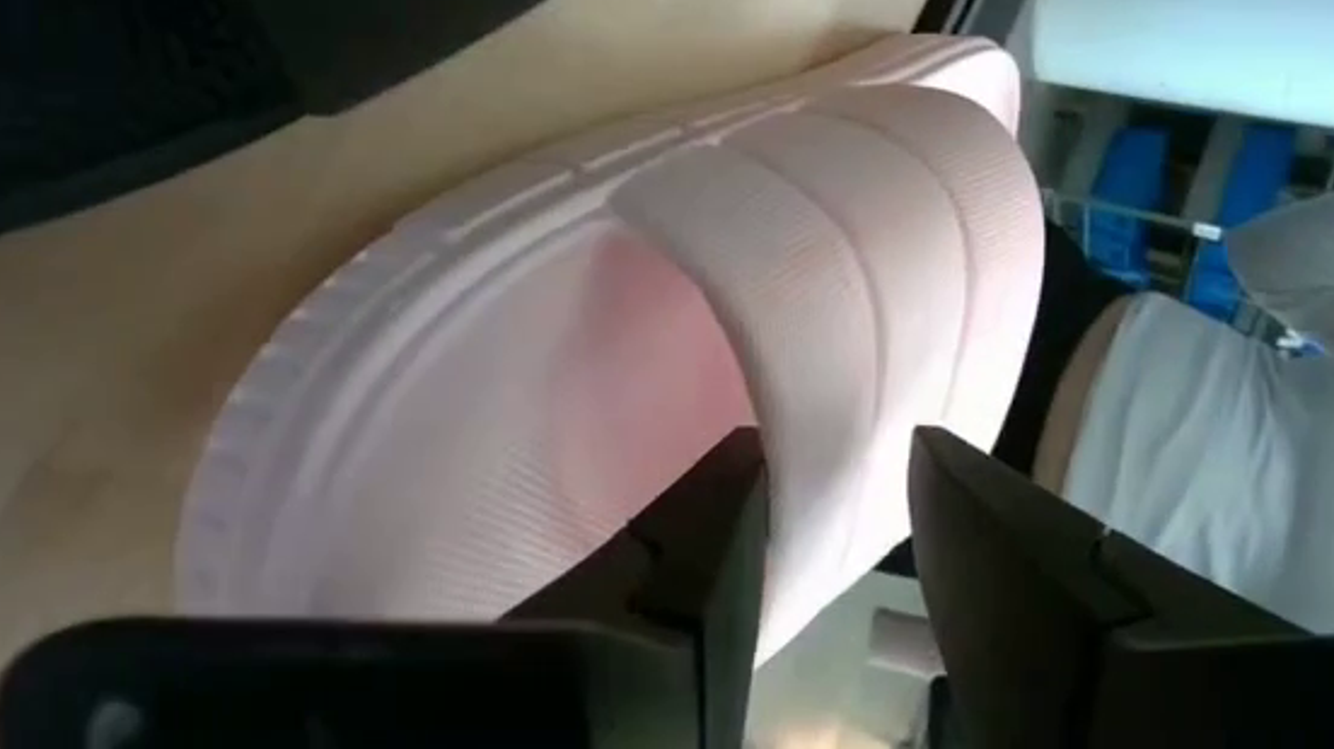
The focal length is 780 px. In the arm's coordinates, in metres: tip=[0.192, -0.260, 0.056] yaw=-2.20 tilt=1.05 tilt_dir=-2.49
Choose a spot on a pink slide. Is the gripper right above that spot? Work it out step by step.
Pink slide: at (747, 262)
Going straight down, the gripper lands at: (814, 458)
Error right in the image ≈ 0.001 m
Error up in the image ≈ 0.028 m
Image right, in the arm's axes = (cos(yaw), sin(yaw)) = (cos(-2.20), sin(-2.20)) = (-0.589, -0.808)
Image up, in the arm's axes = (-sin(yaw), cos(yaw)) = (0.808, -0.589)
Move = error right × image right + error up × image up = 0.001 × (-0.589, -0.808) + 0.028 × (0.808, -0.589) = (0.022, -0.017) m
Target = tip + move = (0.192, -0.260) + (0.022, -0.017) = (0.214, -0.277) m
Length of the move = √(0.022² + (-0.017)²) = 0.028 m
Lined up (within 0.02 m)? 0.028 ≥ 0.02, so no
